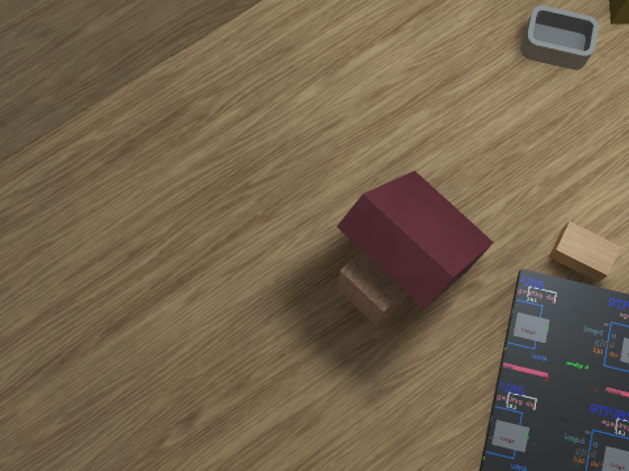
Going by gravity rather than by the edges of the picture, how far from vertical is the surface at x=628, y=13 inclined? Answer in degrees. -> 0
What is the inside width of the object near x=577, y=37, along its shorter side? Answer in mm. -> 38
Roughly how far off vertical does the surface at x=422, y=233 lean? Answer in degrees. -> 36
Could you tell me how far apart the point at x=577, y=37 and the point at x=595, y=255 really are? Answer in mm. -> 270
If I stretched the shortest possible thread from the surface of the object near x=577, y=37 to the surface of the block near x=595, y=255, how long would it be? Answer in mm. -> 194
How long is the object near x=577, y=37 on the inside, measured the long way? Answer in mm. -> 66
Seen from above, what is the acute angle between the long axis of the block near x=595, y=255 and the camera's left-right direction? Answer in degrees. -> 28
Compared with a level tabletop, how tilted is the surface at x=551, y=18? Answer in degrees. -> 88
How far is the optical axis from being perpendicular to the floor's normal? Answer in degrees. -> 76
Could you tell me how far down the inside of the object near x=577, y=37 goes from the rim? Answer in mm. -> 33
